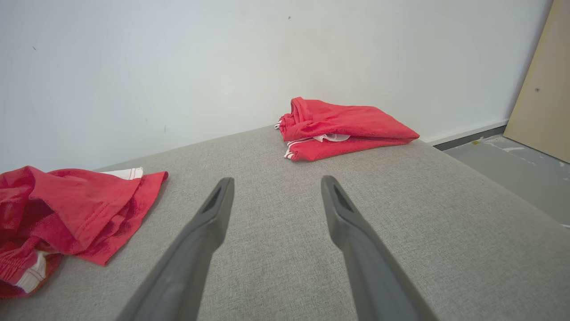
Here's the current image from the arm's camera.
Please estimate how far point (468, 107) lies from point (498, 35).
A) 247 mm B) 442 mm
A
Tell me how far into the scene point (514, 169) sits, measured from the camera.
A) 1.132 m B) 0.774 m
B
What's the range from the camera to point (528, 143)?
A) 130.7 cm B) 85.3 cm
B
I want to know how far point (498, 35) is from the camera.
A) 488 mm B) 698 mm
B
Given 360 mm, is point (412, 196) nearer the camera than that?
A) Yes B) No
A
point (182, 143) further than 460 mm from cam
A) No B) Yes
B
